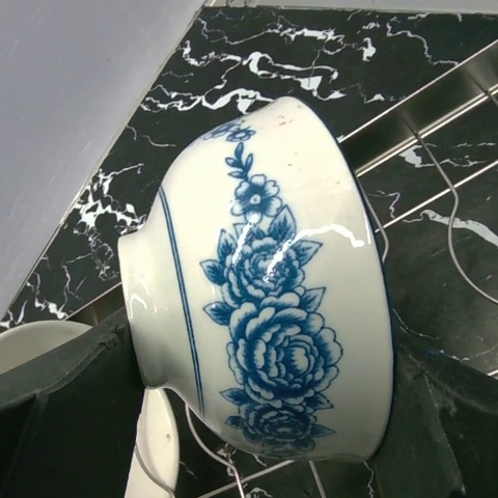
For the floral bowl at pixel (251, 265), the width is 2.4 inches.
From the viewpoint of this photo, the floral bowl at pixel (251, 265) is 3.8 inches away.
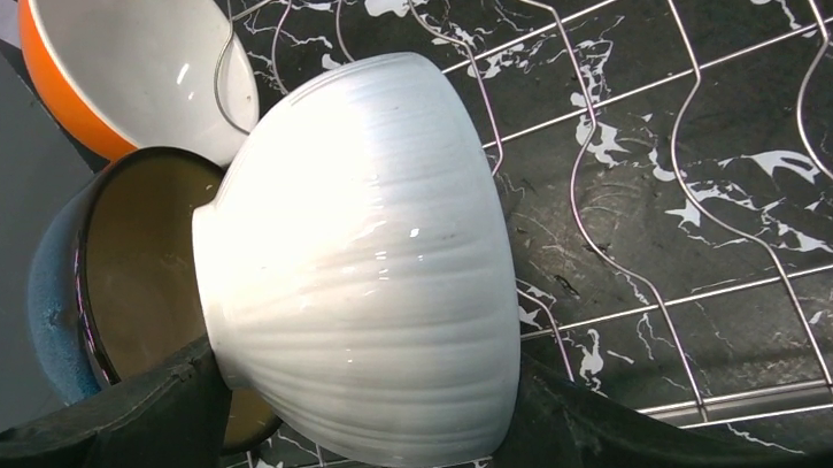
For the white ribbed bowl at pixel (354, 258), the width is 2.7 inches.
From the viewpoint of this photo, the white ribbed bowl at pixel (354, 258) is 3.8 inches away.
